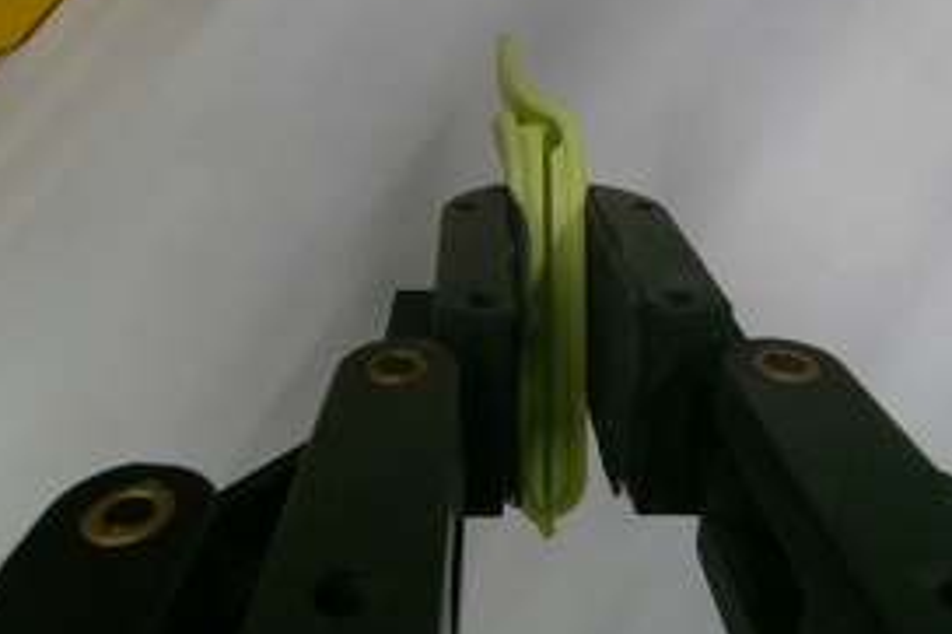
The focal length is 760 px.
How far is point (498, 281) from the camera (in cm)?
8.2
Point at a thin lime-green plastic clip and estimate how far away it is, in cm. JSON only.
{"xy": [540, 145], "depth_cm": 9.4}
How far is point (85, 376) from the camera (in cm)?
15.3
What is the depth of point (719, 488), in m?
0.076
